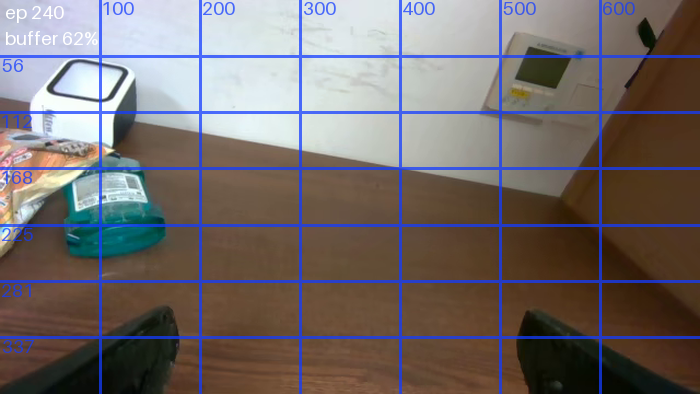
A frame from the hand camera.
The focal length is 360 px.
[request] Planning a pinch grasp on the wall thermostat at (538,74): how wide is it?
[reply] Approx. 13.1 cm
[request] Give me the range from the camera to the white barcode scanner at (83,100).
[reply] Approx. 43.9 cm
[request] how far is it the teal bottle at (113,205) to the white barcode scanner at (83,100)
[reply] Approx. 20.6 cm
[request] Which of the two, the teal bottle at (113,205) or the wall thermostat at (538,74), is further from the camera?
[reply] The wall thermostat
